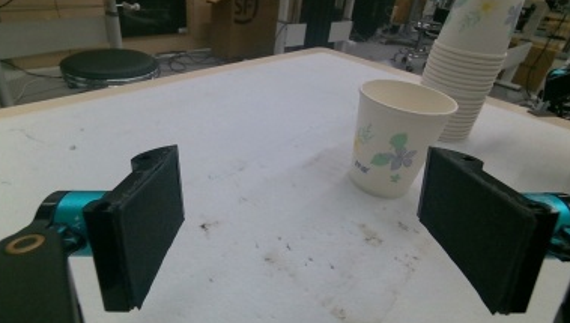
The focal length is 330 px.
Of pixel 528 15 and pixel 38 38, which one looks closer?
pixel 38 38

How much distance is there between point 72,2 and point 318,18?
138.5 cm

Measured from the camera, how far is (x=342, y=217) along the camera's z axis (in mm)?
250

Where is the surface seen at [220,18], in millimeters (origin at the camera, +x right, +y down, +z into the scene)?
(-510, -1122, 2541)

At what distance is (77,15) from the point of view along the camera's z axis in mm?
1795

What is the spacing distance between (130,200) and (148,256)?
1.7cm

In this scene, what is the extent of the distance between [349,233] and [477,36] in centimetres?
24.4

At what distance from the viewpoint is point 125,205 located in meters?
0.071

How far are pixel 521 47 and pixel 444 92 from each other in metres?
3.375

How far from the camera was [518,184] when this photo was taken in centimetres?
32.6

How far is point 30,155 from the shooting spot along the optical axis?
0.264m

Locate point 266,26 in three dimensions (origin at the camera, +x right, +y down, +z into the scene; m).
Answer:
(-0.149, -1.094, 2.630)

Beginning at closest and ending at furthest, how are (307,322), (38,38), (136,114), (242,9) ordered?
1. (307,322)
2. (136,114)
3. (38,38)
4. (242,9)

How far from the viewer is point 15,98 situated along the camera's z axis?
166.9 cm

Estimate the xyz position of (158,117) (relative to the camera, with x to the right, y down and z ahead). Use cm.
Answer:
(-13.7, -4.7, 34.8)

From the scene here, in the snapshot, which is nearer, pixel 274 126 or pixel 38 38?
pixel 274 126

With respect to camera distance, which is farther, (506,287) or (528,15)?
(528,15)

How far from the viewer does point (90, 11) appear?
183.1cm

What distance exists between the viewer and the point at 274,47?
2.572 metres

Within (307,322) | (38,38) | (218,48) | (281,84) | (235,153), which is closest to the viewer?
(307,322)

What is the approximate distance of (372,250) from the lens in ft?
0.737

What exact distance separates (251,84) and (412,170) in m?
0.281

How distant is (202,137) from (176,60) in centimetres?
246.4
